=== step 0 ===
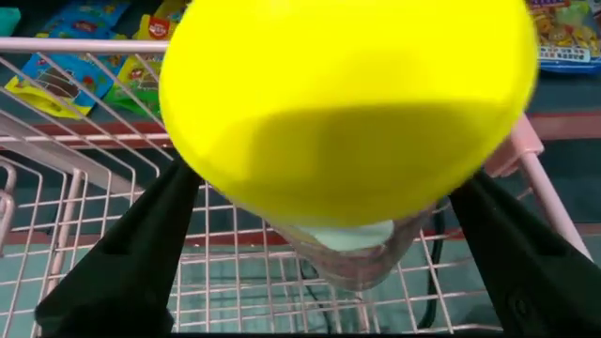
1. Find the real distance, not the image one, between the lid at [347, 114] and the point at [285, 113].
1.0 centimeters.
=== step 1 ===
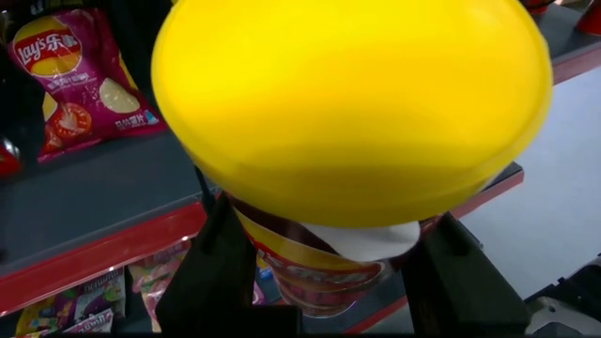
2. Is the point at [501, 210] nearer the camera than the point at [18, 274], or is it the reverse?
The point at [18, 274].
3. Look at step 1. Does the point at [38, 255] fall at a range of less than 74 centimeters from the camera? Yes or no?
Yes.
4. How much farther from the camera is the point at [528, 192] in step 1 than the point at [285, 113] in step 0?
148.7 centimeters.
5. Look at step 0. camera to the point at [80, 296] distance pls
6.6 centimeters.
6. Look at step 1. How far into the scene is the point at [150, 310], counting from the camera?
63.7 centimeters.
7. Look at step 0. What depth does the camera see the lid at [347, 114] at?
4.8 centimeters.
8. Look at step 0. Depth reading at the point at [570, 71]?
40.0 centimeters.
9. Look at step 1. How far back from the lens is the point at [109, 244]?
31.4 centimeters.
